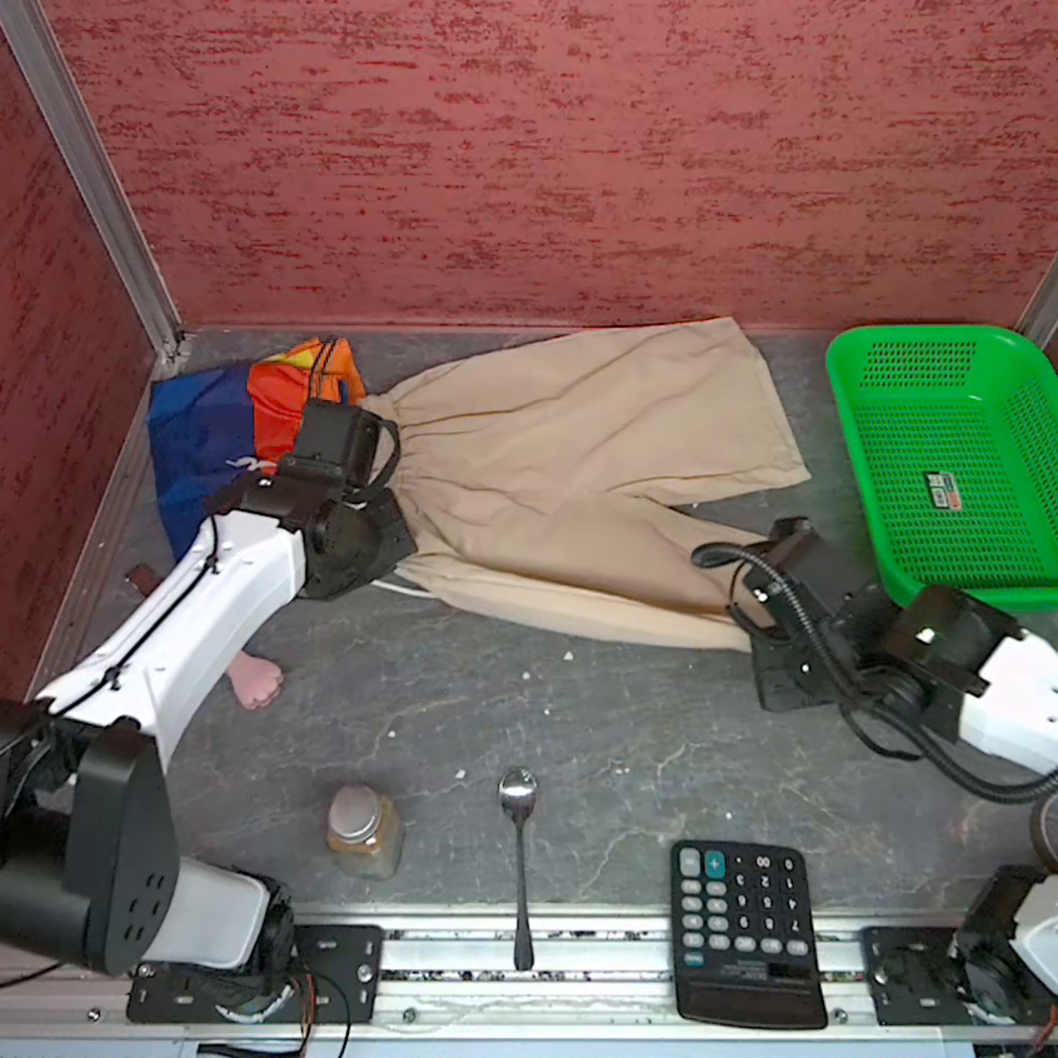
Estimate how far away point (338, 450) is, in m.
0.69
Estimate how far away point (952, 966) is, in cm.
75.6
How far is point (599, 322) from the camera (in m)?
1.27
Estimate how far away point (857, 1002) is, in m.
0.75
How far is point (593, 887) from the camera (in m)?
0.80
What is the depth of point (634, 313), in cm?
125.1
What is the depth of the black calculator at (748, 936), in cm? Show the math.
Physical size ~ 11.9 cm
Edge pixels: (678, 936), (819, 936)
Size in pixels = 819 - 678 = 141 px
Focal length ~ 910 px
Depth = focal length * physical size / size in pixels = 910 * 11.9 / 141 = 76.8 cm
